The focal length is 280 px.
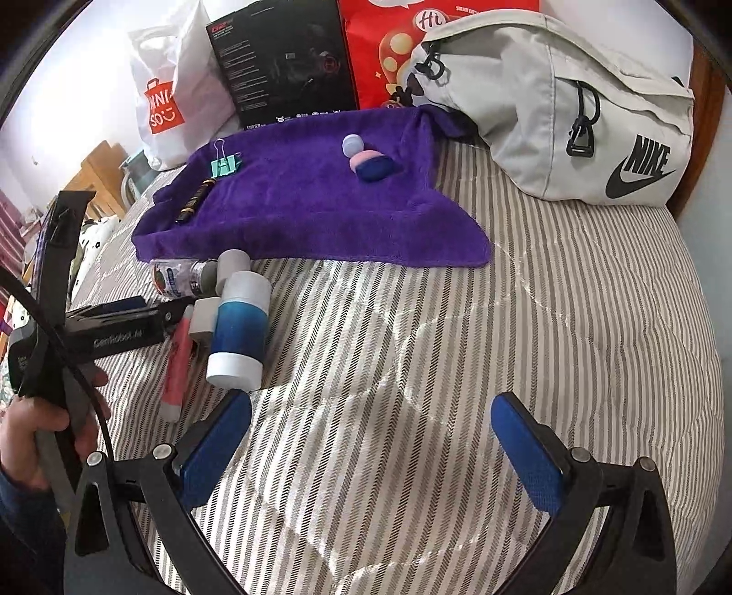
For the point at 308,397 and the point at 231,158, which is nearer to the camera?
the point at 308,397

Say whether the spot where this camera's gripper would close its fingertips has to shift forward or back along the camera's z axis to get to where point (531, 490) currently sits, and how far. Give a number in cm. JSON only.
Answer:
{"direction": "back", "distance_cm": 6.3}

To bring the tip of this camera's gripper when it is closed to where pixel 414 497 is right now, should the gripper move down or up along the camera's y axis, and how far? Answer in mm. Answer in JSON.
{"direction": "down", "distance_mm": 62}

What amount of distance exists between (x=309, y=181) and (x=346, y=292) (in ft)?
0.483

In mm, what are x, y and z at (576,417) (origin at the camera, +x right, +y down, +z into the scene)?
(125, 64, 130)

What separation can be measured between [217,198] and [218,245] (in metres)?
0.117

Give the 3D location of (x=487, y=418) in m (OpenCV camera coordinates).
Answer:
(0.065, 0.060, 0.141)

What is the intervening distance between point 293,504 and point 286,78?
0.473 metres

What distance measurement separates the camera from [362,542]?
115mm

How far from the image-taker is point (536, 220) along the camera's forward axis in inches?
8.20

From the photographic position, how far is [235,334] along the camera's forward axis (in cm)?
15.2

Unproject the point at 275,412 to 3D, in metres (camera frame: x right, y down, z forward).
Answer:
(-0.060, 0.062, 0.159)

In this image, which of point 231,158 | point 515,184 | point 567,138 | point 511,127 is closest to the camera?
point 567,138

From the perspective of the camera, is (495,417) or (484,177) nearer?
(495,417)

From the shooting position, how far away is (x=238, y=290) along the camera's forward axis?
16.8 centimetres

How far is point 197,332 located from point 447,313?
17.0 cm

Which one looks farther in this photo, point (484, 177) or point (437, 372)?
point (484, 177)

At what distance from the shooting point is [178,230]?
0.215m

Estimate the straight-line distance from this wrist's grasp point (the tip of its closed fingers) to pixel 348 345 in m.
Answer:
0.051

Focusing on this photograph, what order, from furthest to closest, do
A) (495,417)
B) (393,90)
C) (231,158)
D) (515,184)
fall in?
(231,158), (393,90), (515,184), (495,417)

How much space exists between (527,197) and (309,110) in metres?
0.325

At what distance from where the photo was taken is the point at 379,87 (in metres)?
0.269

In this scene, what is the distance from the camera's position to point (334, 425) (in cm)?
15.1

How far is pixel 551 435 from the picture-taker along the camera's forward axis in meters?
0.071

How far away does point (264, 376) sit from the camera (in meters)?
0.171

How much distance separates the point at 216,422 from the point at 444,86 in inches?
11.39

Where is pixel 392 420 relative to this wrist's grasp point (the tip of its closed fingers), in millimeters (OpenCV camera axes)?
(10, 24, 19)
